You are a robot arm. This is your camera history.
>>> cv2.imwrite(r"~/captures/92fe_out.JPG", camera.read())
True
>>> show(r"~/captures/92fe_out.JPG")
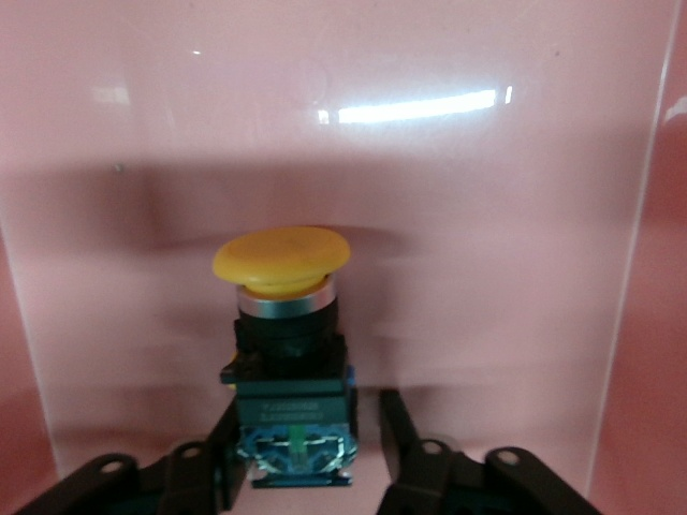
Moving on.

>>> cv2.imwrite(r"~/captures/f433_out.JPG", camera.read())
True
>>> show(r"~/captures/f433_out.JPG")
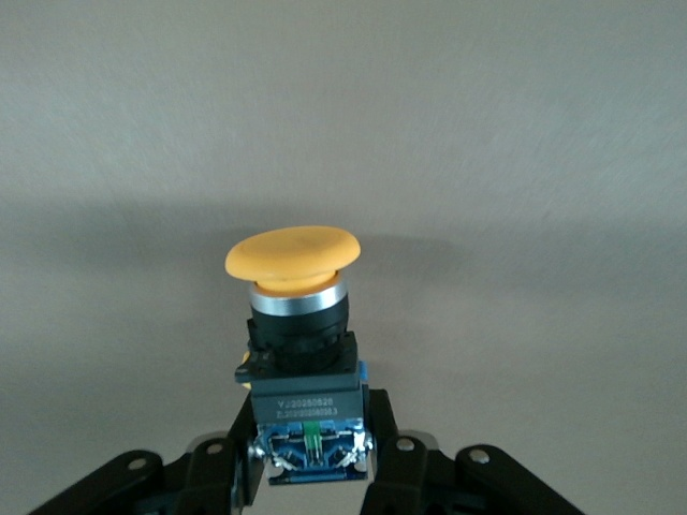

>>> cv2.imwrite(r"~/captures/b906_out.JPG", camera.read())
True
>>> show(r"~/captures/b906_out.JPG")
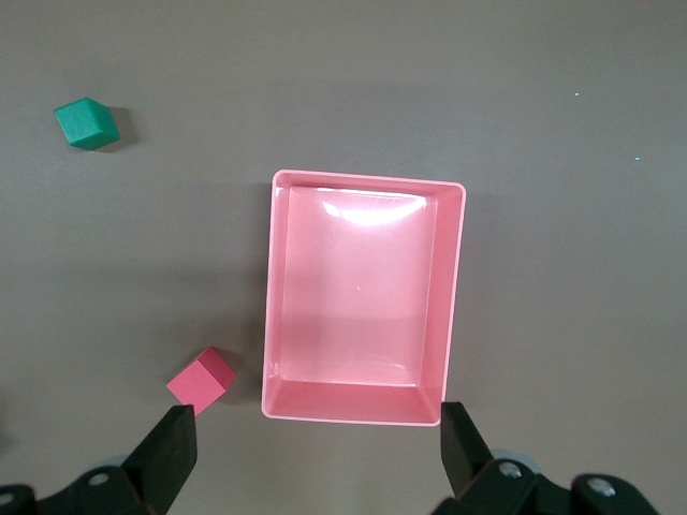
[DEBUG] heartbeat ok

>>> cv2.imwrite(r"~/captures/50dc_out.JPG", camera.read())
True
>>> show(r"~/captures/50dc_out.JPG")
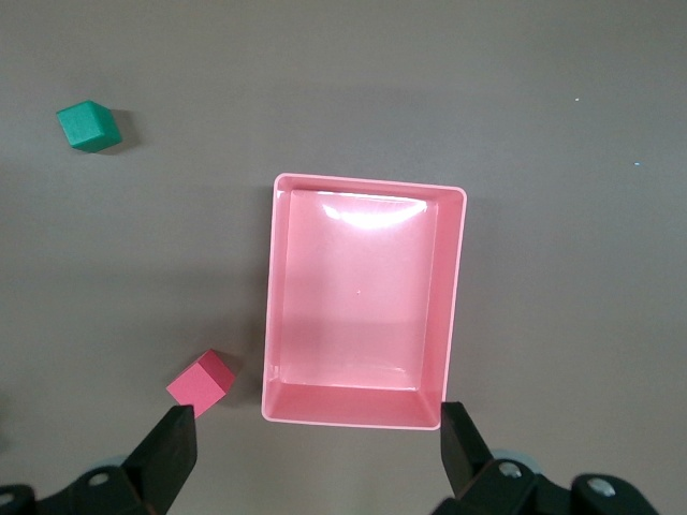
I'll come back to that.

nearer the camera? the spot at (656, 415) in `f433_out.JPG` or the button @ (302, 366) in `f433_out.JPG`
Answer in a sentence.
Looking at the spot at (656, 415) in `f433_out.JPG` and the button @ (302, 366) in `f433_out.JPG`, the camera sits closer to the button @ (302, 366) in `f433_out.JPG`.

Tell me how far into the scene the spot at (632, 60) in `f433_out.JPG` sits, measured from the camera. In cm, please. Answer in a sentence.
From the lens, the spot at (632, 60) in `f433_out.JPG` is about 16.7 centimeters away.

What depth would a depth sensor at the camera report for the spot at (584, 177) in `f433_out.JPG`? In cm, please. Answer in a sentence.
From the lens, the spot at (584, 177) in `f433_out.JPG` is about 17.6 centimeters away.

